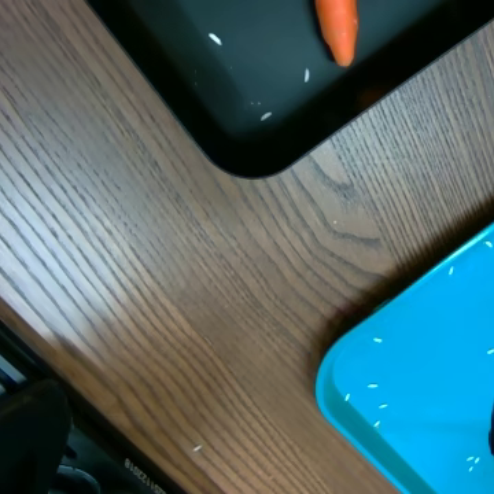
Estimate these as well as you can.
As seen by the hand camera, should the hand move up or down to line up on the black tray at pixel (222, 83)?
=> up
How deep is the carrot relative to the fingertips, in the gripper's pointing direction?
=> approx. 14.4 cm
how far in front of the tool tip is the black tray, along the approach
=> approx. 15.1 cm
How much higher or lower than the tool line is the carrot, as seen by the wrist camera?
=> 7.3 cm up
